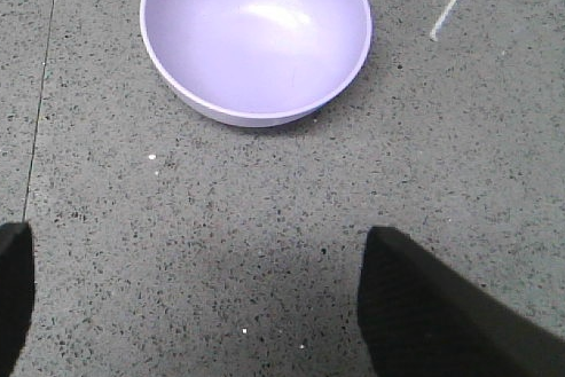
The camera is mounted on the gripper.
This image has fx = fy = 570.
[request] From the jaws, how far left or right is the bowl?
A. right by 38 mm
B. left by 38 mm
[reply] A
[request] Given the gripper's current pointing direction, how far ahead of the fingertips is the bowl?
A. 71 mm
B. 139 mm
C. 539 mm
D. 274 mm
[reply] D
